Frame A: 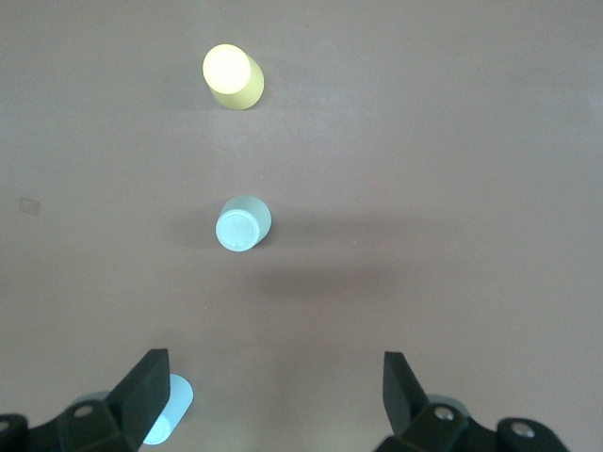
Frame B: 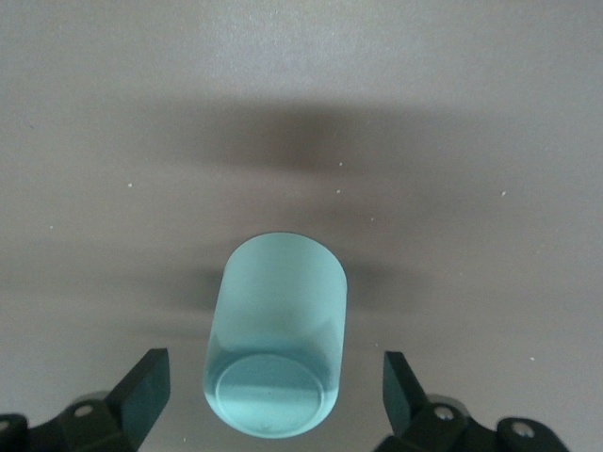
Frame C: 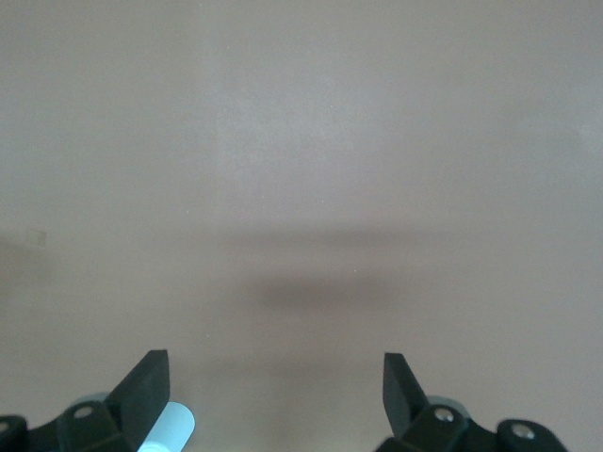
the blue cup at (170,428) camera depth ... 21.8 in
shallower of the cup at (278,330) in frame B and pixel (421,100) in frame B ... the cup at (278,330) in frame B
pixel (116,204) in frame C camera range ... 21.6 in
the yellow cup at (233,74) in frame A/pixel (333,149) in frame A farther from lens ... pixel (333,149) in frame A
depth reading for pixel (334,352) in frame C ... 23.2 in
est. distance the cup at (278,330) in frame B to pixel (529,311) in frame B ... 6.7 in
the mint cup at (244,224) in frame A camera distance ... 18.4 in
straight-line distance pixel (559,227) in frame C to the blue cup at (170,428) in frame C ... 26.6 in
